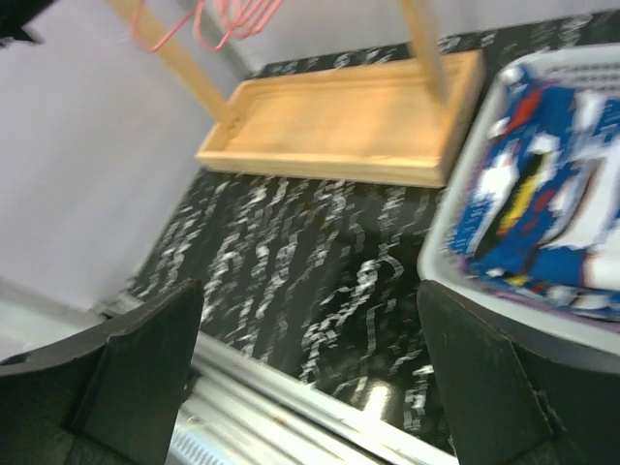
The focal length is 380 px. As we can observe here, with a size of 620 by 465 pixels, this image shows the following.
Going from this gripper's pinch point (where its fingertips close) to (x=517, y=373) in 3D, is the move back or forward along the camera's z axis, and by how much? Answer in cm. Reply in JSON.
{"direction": "back", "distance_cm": 7.3}

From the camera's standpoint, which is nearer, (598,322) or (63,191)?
(598,322)

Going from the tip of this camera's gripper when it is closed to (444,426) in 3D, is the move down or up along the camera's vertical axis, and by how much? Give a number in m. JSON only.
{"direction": "down", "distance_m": 0.196}

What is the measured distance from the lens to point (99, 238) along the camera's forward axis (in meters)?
0.851

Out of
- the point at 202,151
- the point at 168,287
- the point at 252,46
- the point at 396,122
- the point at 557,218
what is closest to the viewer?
the point at 557,218

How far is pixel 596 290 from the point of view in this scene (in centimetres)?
33.7

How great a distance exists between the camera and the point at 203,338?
2.171 ft

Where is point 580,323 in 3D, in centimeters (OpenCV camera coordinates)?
(23.5, 7.6, 33.1)

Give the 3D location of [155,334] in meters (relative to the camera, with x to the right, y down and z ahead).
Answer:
(-0.044, 0.027, 0.104)

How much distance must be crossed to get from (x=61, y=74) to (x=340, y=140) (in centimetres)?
56.7

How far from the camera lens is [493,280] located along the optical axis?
0.406 metres

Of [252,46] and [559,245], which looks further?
[252,46]

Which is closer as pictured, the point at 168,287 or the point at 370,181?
the point at 370,181

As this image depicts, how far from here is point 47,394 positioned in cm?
6.3

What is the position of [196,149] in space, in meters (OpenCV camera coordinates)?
(-0.313, -0.231, 1.006)

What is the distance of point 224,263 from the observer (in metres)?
0.731

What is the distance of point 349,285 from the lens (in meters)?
0.576

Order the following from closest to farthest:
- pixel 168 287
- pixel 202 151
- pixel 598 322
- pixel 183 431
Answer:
pixel 598 322 < pixel 183 431 < pixel 168 287 < pixel 202 151

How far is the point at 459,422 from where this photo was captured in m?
0.108

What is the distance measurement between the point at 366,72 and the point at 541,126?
0.405 metres

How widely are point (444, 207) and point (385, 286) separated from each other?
0.157 meters

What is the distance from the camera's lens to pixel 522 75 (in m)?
0.456

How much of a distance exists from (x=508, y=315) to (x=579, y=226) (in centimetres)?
11.9

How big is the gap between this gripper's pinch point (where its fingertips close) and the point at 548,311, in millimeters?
306

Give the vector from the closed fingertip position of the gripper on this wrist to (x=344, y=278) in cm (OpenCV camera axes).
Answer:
(4.9, 4.5, 43.7)

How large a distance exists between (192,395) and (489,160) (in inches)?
21.93

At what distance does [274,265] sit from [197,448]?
0.304 meters
